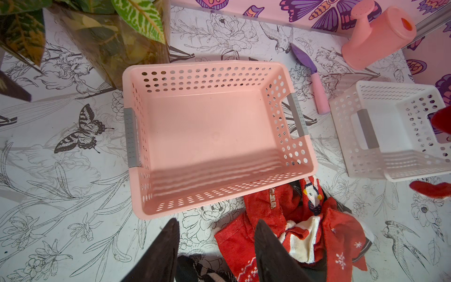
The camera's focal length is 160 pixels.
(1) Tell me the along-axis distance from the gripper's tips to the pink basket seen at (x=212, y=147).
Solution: 21.5 cm
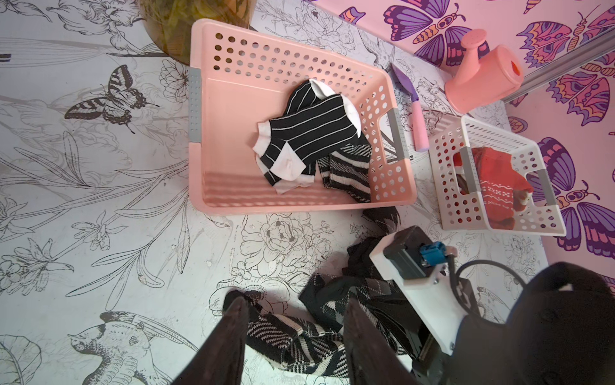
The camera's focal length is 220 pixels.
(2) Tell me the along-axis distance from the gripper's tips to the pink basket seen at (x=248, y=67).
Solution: 28.5 cm
